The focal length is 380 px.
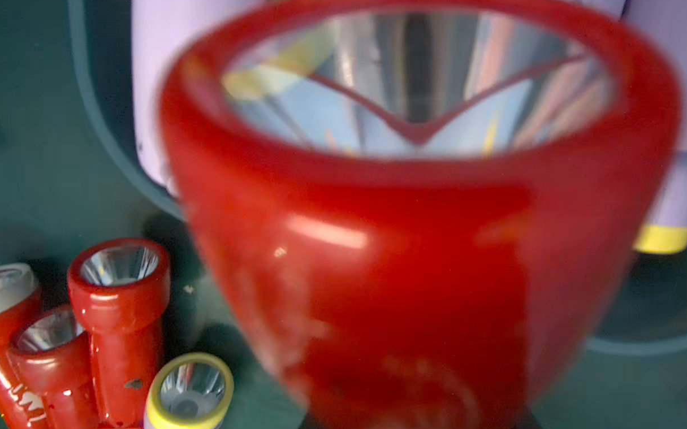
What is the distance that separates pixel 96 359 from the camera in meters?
0.246

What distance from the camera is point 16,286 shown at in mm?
264

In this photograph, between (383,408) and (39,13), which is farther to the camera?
(39,13)

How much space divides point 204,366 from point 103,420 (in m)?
0.069

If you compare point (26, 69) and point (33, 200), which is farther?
point (33, 200)

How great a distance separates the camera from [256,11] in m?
0.111

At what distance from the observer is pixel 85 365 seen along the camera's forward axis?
0.256m

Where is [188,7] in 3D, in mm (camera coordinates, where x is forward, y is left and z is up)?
(115, 43, 55)

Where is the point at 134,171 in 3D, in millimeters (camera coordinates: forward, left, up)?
(151, 74, 15)

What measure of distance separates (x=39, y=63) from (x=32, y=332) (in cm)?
14.6

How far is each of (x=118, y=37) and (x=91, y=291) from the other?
0.130 metres

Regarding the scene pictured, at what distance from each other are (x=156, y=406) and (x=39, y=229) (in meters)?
0.134

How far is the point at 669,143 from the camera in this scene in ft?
0.357

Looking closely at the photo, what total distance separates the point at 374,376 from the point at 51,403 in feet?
0.934

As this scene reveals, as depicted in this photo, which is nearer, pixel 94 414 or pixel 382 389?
pixel 382 389

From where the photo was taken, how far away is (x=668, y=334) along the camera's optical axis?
0.115 metres

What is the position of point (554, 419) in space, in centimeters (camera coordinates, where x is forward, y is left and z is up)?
(21.7, -12.9, -11.6)

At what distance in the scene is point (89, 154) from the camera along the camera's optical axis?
247 millimetres

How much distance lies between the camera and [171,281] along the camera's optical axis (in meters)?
0.264

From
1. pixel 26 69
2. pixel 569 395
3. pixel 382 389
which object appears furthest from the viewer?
pixel 26 69

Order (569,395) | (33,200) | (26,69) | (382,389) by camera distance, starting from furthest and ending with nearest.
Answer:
(33,200)
(26,69)
(569,395)
(382,389)

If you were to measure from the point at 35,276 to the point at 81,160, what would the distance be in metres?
0.097

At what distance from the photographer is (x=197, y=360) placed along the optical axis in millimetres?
260
